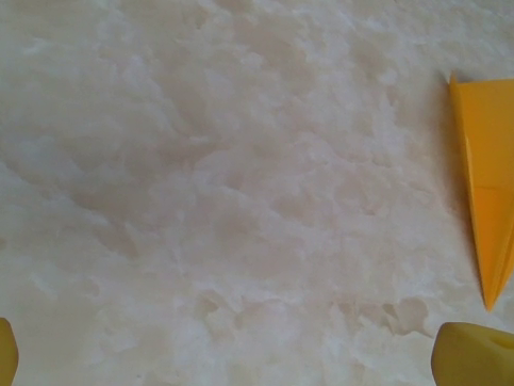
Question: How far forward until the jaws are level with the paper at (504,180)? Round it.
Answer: Counting only the direction the gripper points, the paper at (504,180) is ahead of the jaw tips by 0.23 metres.

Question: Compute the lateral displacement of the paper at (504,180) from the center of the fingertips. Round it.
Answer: To line the gripper up with the paper at (504,180), it needs to move 0.22 metres to the right.

